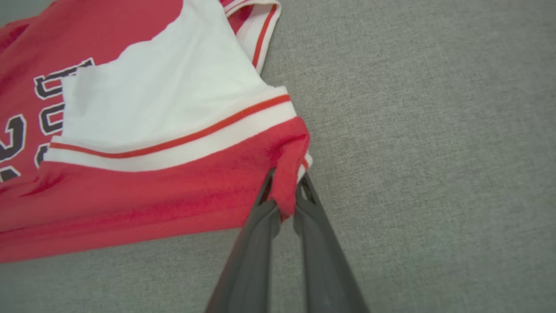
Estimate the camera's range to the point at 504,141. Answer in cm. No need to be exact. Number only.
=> 12
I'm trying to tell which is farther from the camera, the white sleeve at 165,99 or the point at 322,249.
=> white sleeve at 165,99
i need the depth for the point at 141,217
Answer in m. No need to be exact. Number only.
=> 0.13
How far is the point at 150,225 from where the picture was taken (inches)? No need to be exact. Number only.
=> 5
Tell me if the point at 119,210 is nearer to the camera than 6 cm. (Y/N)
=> N
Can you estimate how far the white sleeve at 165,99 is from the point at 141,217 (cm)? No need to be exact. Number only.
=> 7
